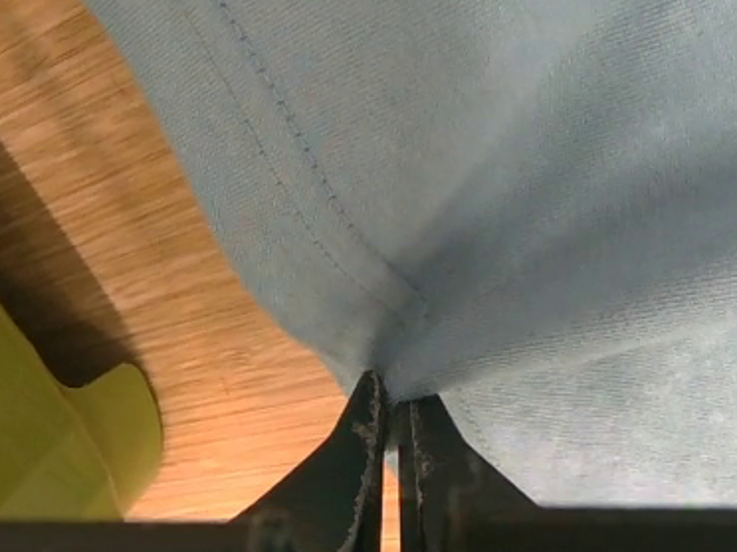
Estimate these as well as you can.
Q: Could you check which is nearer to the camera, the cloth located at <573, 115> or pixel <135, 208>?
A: cloth located at <573, 115>
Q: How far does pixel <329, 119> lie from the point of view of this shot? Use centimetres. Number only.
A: 13.4
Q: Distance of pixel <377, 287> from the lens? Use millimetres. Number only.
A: 146
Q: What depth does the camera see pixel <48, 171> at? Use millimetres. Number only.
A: 166
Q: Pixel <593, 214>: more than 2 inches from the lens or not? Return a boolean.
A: true
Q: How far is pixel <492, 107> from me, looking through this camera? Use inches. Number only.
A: 4.9
